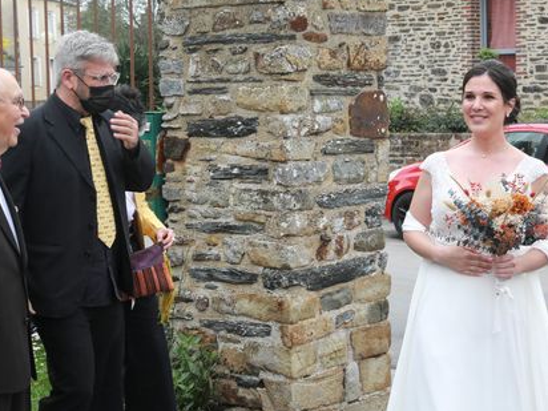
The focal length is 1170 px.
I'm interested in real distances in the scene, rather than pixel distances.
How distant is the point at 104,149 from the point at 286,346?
5.53 ft

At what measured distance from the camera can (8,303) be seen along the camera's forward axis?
15.0ft

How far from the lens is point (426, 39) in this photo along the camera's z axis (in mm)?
26220

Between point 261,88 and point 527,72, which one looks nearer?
point 261,88

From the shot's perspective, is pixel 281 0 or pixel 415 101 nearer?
pixel 281 0

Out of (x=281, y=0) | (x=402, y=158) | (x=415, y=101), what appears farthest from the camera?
(x=415, y=101)

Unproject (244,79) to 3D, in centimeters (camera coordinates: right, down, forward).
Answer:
(-17, -72, 670)

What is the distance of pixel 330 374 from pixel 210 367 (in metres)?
0.71

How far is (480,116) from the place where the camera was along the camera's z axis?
17.1 ft

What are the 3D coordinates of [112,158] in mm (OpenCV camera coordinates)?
(-772, -223, 5637)

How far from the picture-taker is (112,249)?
5.58 metres

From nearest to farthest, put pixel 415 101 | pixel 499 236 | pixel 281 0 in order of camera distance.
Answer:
pixel 499 236 → pixel 281 0 → pixel 415 101

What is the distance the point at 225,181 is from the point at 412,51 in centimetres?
2022

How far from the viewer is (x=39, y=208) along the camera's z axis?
17.5 feet

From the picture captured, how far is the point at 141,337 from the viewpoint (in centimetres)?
608

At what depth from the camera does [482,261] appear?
5.01 m

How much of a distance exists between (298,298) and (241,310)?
1.26 ft

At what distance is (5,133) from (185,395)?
258 centimetres

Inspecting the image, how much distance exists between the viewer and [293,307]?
656 centimetres

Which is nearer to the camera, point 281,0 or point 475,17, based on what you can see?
point 281,0

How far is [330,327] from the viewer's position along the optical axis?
22.3 ft

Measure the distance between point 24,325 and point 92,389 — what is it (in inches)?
29.4

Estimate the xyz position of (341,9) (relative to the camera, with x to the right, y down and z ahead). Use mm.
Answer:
(390, -1135, 6789)
